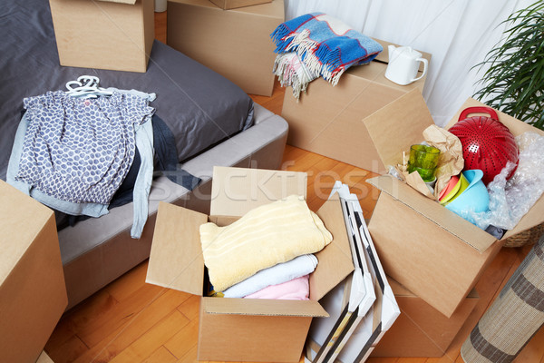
est. length of the red round object: 24 centimetres
length of the yellow folded towel @ (x=261, y=240): 39 centimetres
distant one of the blue and red blanket @ (x=318, y=50), the red round object: The blue and red blanket
